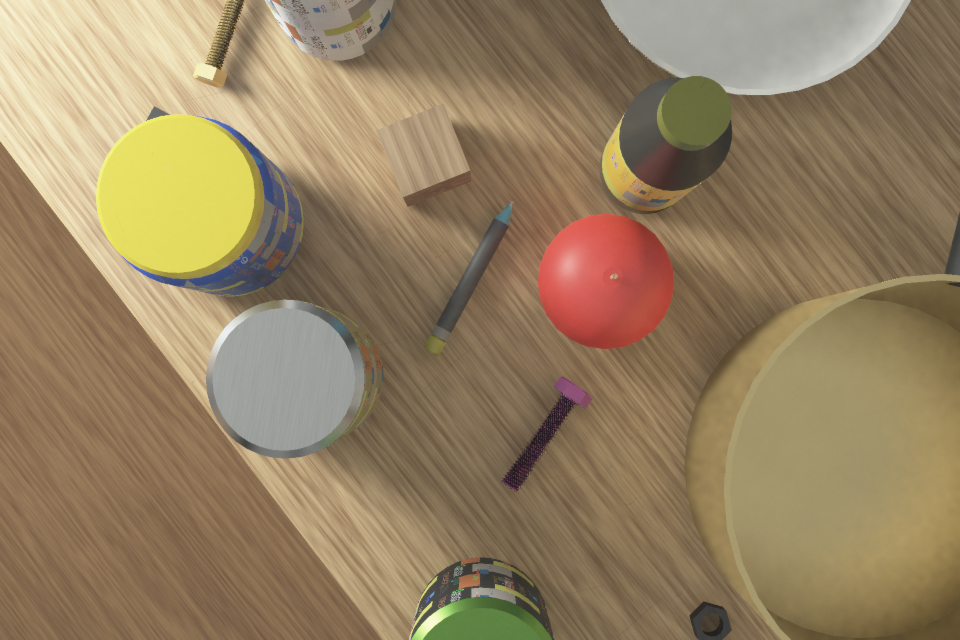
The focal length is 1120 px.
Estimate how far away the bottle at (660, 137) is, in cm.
52.3
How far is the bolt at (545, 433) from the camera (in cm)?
61.5
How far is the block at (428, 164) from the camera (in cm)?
61.5
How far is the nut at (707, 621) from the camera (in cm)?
62.2
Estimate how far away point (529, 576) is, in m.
0.625
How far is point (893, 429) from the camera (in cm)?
62.4
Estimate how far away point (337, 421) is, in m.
0.518
